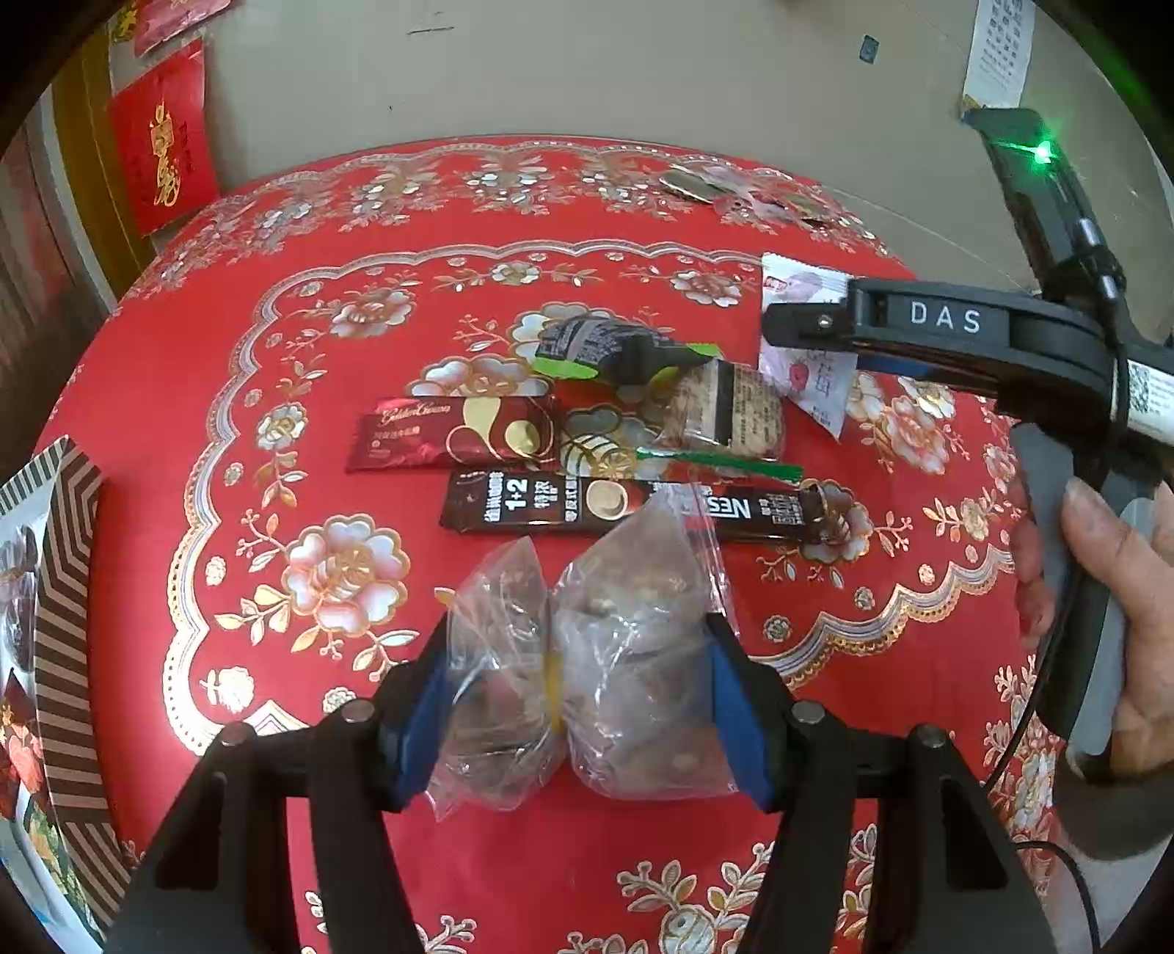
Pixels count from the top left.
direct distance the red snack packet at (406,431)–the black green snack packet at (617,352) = 0.085 m
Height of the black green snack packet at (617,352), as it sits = 0.042 m
